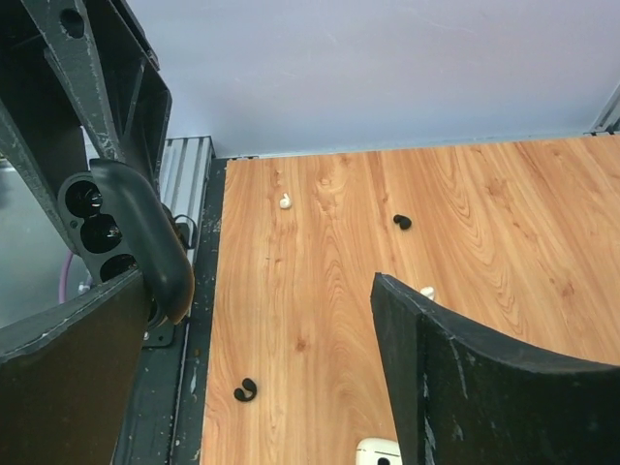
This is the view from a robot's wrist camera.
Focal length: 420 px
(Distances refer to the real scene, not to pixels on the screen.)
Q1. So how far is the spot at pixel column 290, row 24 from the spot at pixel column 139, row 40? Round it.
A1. 48 centimeters.

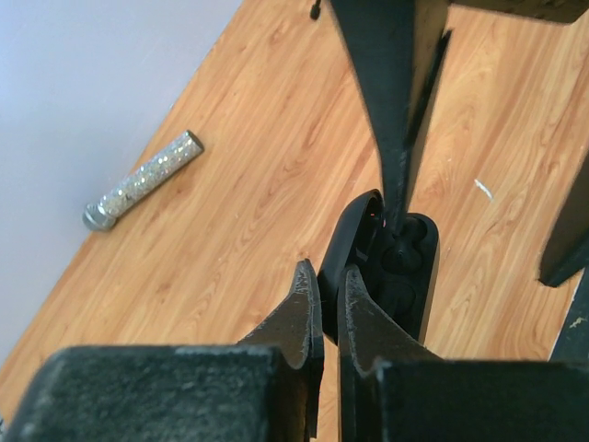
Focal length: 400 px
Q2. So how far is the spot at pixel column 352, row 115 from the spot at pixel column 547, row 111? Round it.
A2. 24 centimeters.

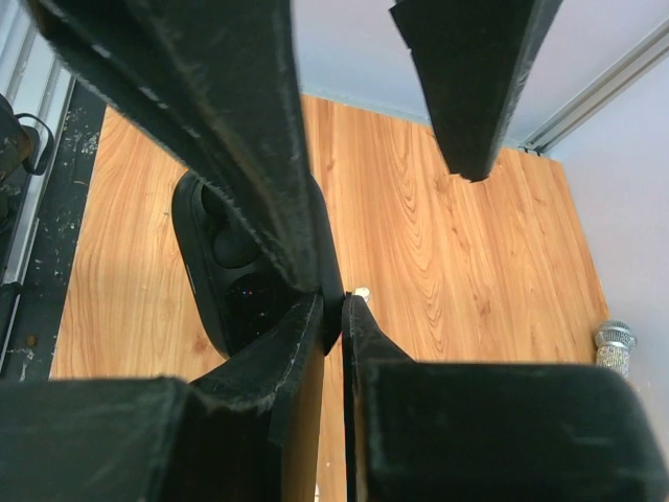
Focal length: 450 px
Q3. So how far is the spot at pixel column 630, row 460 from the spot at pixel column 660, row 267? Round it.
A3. 71 centimeters.

